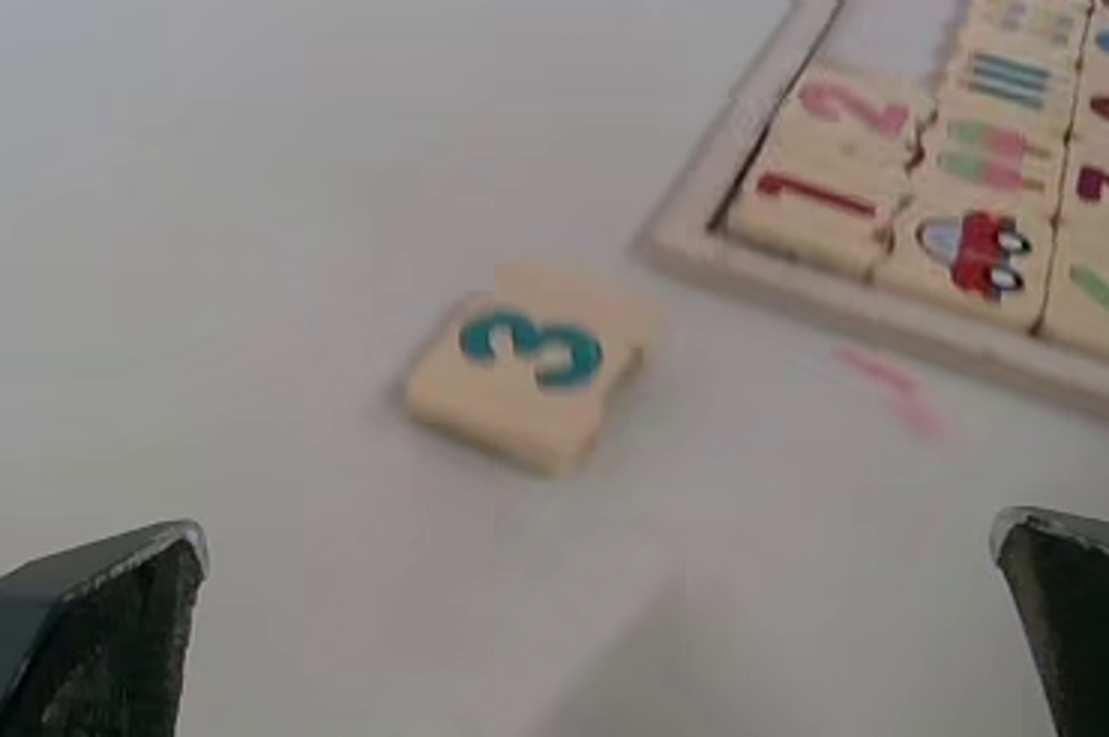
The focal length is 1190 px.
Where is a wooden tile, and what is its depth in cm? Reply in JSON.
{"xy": [526, 372], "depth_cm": 16.8}
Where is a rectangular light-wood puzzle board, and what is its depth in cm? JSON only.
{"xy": [1029, 163], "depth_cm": 22.6}
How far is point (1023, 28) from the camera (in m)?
0.27
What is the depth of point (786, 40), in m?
0.26
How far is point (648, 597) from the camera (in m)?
0.14
